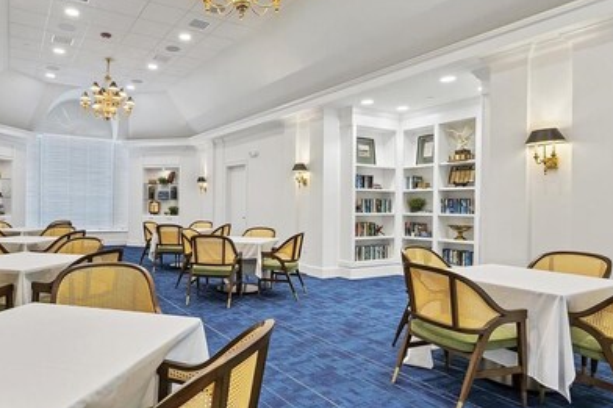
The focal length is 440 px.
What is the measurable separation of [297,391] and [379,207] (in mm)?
5356

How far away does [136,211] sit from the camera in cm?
1160

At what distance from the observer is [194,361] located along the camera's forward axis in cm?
178

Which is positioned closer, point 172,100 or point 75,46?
point 75,46

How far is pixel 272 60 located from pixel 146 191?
256 inches

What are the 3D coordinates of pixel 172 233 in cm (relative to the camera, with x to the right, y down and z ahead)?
(-245, 54, 769)

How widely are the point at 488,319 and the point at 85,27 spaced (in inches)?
247

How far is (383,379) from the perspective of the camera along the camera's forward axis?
337cm

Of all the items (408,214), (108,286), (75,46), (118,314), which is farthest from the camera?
(408,214)

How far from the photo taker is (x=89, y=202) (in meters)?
10.9

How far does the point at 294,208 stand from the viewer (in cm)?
814

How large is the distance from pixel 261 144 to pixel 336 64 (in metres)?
3.24

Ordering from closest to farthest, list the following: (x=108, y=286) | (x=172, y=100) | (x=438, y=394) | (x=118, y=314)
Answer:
(x=118, y=314) < (x=108, y=286) < (x=438, y=394) < (x=172, y=100)

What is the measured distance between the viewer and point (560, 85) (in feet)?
15.3

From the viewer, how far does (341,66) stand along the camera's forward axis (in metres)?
6.45

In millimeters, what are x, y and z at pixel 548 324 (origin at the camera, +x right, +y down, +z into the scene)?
(1390, 705, 2888)

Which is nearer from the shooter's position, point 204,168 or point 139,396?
point 139,396

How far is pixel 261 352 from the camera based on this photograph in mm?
1323

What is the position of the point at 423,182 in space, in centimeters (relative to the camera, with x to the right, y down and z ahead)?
(196, -40, 809)

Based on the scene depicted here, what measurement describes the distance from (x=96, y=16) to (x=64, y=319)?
5304mm

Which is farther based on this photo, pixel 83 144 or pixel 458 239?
pixel 83 144

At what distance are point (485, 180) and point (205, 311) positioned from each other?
140 inches

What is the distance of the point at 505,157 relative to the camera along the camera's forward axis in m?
5.01
